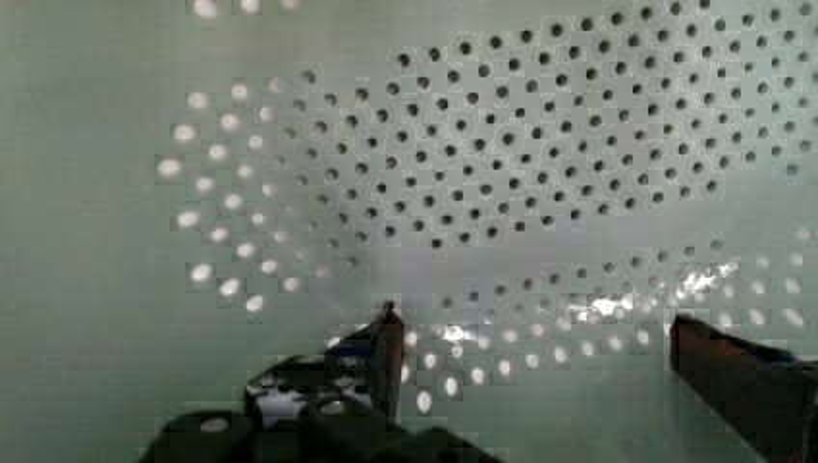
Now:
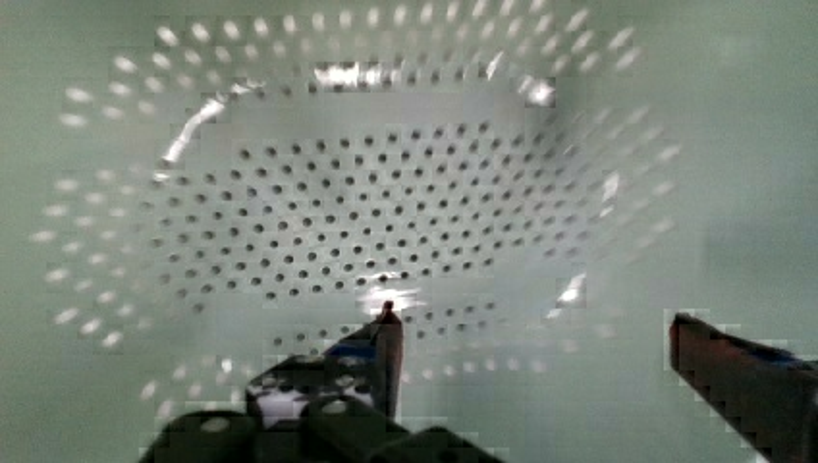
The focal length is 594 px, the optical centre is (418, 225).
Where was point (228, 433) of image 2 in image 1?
on the gripper
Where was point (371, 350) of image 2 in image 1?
on the gripper
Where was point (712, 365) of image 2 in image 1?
on the gripper
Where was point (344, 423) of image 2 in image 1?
on the gripper
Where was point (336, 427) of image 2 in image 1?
on the gripper
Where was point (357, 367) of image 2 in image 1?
on the gripper
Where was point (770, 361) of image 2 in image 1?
on the gripper
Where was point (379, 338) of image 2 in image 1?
on the gripper
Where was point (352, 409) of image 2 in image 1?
on the gripper
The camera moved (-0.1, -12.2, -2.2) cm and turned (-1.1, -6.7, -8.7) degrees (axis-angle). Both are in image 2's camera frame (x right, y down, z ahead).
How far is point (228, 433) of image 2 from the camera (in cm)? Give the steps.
Same point in image 1: it moves with the camera, so can't triangulate
Estimated depth ≈ 9.5 cm
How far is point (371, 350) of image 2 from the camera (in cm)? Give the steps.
Same point in image 1: it moves with the camera, so can't triangulate
Estimated depth ≈ 13.1 cm
